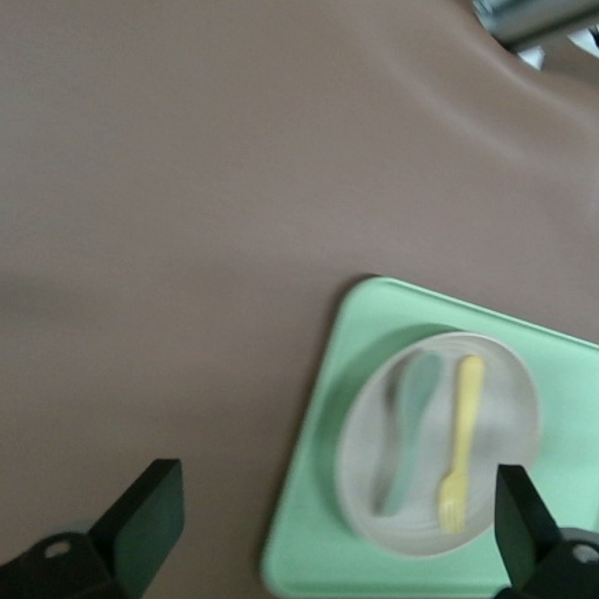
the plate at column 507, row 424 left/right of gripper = right
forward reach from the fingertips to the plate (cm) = 30.5
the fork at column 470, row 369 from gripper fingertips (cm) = 29.4
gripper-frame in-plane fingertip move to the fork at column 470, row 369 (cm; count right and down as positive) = [9.1, 2.7]
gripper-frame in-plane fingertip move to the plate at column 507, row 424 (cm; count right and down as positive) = [13.1, 8.3]
